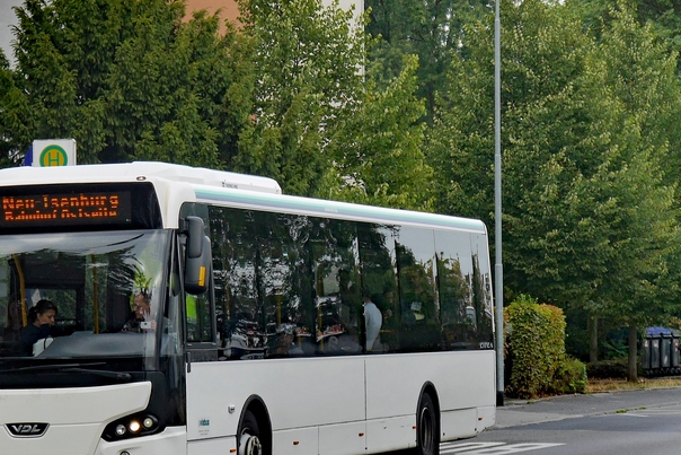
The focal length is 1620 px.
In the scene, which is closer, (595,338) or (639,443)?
(639,443)

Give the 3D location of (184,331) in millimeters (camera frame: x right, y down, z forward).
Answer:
(-1334, 886, 13861)

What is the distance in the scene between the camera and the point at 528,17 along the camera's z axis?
41117 mm

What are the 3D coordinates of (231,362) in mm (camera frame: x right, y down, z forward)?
(-986, 1225, 14713)

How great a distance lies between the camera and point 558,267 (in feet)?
126

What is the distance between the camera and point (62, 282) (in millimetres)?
13624

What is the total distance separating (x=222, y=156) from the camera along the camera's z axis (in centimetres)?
2802

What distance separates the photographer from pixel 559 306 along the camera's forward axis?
130 ft

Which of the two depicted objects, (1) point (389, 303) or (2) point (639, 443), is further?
(2) point (639, 443)

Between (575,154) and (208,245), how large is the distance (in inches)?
1027

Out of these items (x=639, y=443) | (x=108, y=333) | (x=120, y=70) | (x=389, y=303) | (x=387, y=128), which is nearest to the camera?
(x=108, y=333)

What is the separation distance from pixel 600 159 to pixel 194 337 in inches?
1029

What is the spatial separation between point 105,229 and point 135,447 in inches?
74.4

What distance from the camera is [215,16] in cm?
2815

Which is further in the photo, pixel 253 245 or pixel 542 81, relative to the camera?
pixel 542 81

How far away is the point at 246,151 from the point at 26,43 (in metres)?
4.17

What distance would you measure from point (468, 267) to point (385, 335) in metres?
2.90

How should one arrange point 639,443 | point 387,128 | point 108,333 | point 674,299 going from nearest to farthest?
1. point 108,333
2. point 639,443
3. point 387,128
4. point 674,299

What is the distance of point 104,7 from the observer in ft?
90.2

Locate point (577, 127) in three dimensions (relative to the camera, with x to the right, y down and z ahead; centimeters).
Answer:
(574, -243, 3936)

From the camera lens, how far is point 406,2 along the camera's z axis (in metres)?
67.7

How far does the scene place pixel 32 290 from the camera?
13.7 m

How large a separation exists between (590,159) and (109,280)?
26.6m
